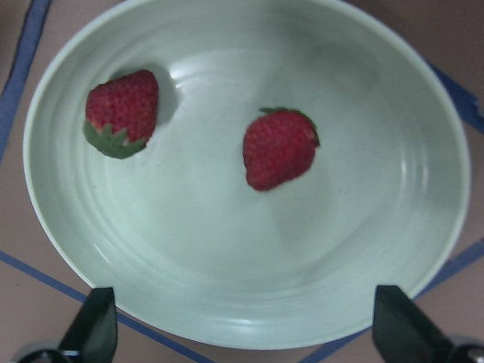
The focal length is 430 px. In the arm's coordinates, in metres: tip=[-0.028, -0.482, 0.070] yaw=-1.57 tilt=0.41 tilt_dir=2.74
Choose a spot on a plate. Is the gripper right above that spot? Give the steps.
Plate: at (218, 262)
Spot straight below the gripper: (259, 196)
Offset right in the picture ≈ -0.022 m
Offset up in the picture ≈ -0.047 m
Picture right, in the arm's axes = (cos(yaw), sin(yaw)) = (cos(-1.57), sin(-1.57)) = (0.001, -1.000)
Picture up, in the arm's axes = (-sin(yaw), cos(yaw)) = (1.000, 0.001)
Move = offset right × picture right + offset up × picture up = -0.022 × (0.001, -1.000) + (-0.047) × (1.000, 0.001) = (-0.047, 0.022) m
Goal = tip + move = (-0.028, -0.482) + (-0.047, 0.022) = (-0.075, -0.460) m
Distance to move = √((-0.047)² + 0.022²) = 0.052 m
Lined up (within 0.02 m)? 0.052 ≥ 0.02, so no
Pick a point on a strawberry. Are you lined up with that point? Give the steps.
Strawberry: at (120, 108)
Spot straight below the gripper: (259, 196)
Offset right in the picture ≈ -0.055 m
Offset up in the picture ≈ 0.055 m
Picture right, in the arm's axes = (cos(yaw), sin(yaw)) = (cos(-1.57), sin(-1.57)) = (0.001, -1.000)
Picture up, in the arm's axes = (-sin(yaw), cos(yaw)) = (1.000, 0.001)
Move = offset right × picture right + offset up × picture up = -0.055 × (0.001, -1.000) + 0.055 × (1.000, 0.001) = (0.055, 0.055) m
Goal = tip + move = (-0.028, -0.482) + (0.055, 0.055) = (0.027, -0.427) m
Distance to move = √(0.055² + 0.055²) = 0.078 m
Lined up (within 0.02 m)? 0.078 ≥ 0.02, so no
